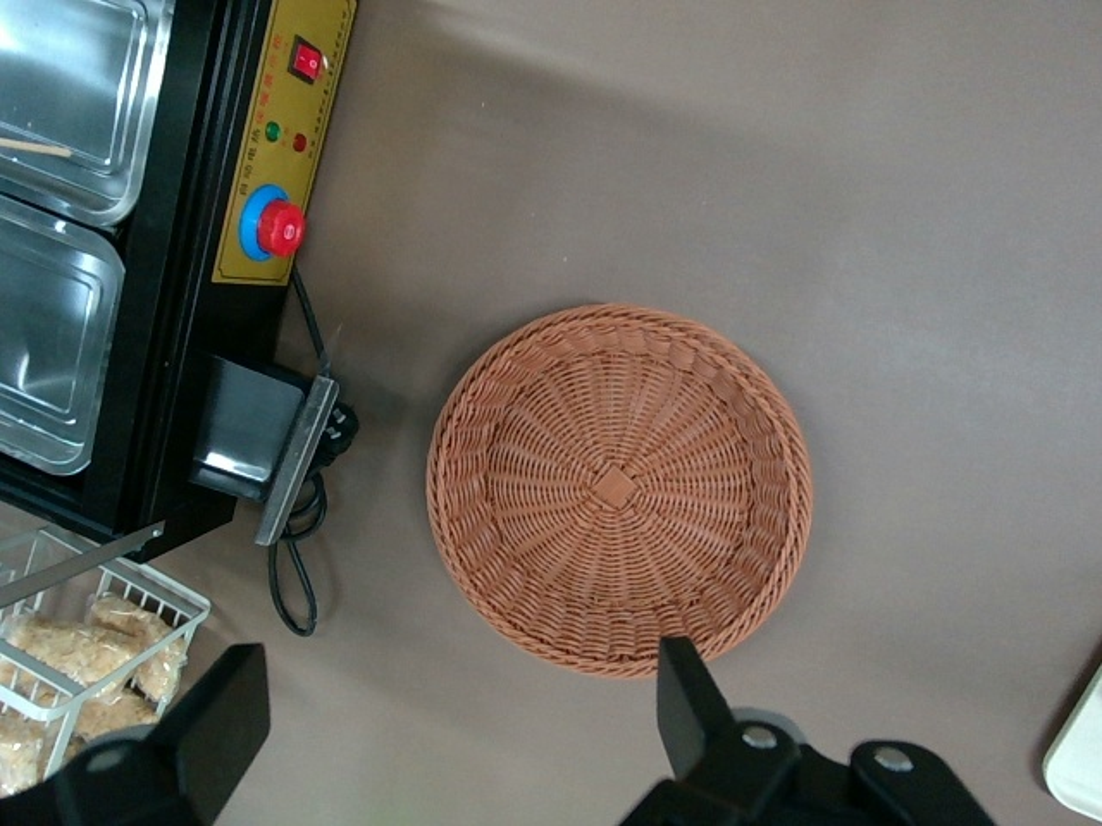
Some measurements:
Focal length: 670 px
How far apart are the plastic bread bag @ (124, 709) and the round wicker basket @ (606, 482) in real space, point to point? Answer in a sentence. The plastic bread bag @ (124, 709) and the round wicker basket @ (606, 482) are 50.9 cm apart.
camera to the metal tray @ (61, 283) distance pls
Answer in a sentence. The image puts the metal tray @ (61, 283) at a depth of 49.0 cm.
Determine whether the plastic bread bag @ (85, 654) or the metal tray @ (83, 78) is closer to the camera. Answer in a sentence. Comparing the plastic bread bag @ (85, 654) with the metal tray @ (83, 78), the nearer to the camera is the metal tray.
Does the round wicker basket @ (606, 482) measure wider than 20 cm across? yes
